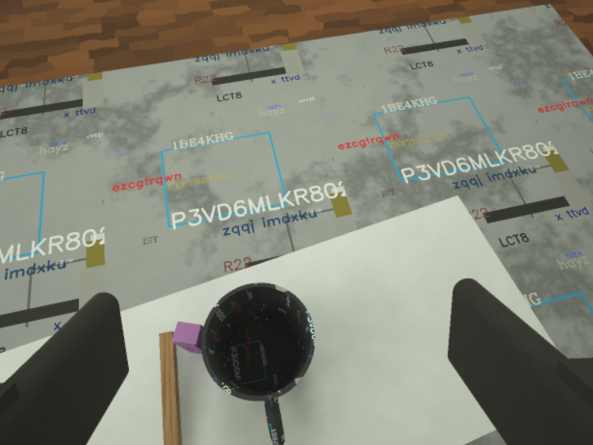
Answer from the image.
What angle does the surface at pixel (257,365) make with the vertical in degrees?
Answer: 90
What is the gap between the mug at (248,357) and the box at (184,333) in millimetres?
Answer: 9
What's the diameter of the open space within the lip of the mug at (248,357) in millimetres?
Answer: 80
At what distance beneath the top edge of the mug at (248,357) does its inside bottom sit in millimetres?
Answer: 90
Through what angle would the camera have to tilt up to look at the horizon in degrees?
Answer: 64
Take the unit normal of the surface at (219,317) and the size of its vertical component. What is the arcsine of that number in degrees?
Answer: 2
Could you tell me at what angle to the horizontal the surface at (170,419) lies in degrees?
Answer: 0
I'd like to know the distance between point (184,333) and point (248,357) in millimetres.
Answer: 80
